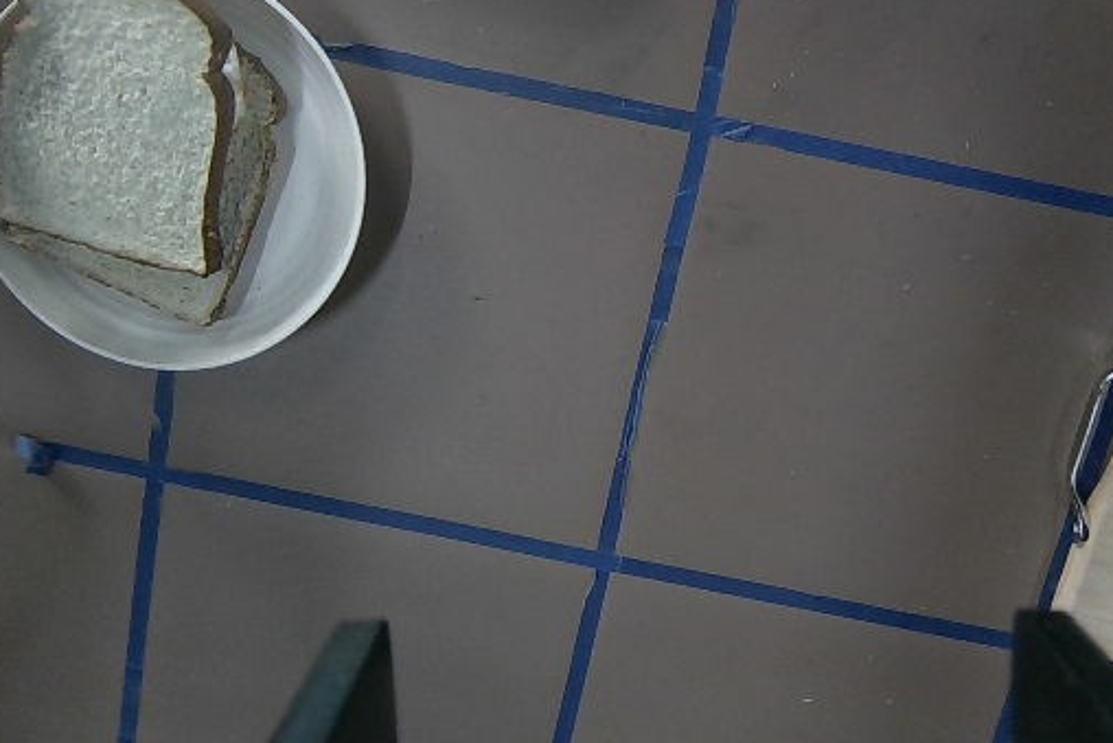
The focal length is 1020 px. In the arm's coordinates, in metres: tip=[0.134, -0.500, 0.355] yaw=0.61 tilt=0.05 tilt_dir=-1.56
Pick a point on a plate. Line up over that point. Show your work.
Plate: pixel (312, 220)
Where the gripper would land: (663, 279)
Error right in the image ≈ -0.174 m
Error up in the image ≈ 0.034 m
Image right, in the arm's axes = (cos(yaw), sin(yaw)) = (cos(0.61), sin(0.61)) = (0.820, 0.573)
Image up, in the arm's axes = (-sin(yaw), cos(yaw)) = (-0.573, 0.820)
Move = error right × image right + error up × image up = -0.174 × (0.820, 0.573) + 0.034 × (-0.573, 0.820) = (-0.162, -0.072) m
Target = tip + move = (0.134, -0.500) + (-0.162, -0.072) = (-0.028, -0.572) m
Distance to move = √((-0.162)² + (-0.072)²) = 0.177 m
Lined up before the move (within 0.02 m)? 0.177 ≥ 0.02, so no
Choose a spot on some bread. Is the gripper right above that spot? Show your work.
Bread: pixel (117, 104)
Where the gripper would land: (663, 279)
Error right in the image ≈ -0.244 m
Error up in the image ≈ 0.092 m
Image right, in the arm's axes = (cos(yaw), sin(yaw)) = (cos(0.61), sin(0.61)) = (0.820, 0.573)
Image up, in the arm's axes = (-sin(yaw), cos(yaw)) = (-0.573, 0.820)
Move = error right × image right + error up × image up = -0.244 × (0.820, 0.573) + 0.092 × (-0.573, 0.820) = (-0.253, -0.064) m
Target = tip + move = (0.134, -0.500) + (-0.253, -0.064) = (-0.119, -0.564) m
Distance to move = √((-0.253)² + (-0.064)²) = 0.261 m
Lined up (within 0.02 m)? 0.261 ≥ 0.02, so no
